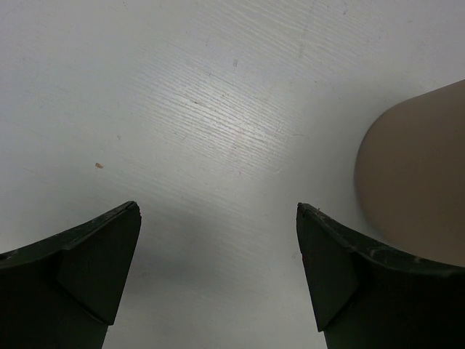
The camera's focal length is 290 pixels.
Which side would I find the bin at (418, 182) on relative to my fingers, left or right? Right
How far is it, along the gripper's heading, from the fingertips to the bin at (418, 182)? (in cm) 4.3 cm
